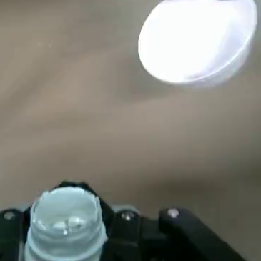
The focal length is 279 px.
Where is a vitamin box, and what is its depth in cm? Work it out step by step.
Location: (64, 222)
Endpoints: (28, 228), (105, 228)
Size in the image = 105 - 28 = 77 px
Physical size ≈ 2.8 cm
Distance = focal length · physical size / size in the image = 279 · 2.8 / 77 = 10.1 cm
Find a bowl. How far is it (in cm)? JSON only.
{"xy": [196, 33], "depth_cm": 34.3}
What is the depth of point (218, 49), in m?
0.324
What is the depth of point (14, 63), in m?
0.623
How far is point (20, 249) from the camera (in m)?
0.082
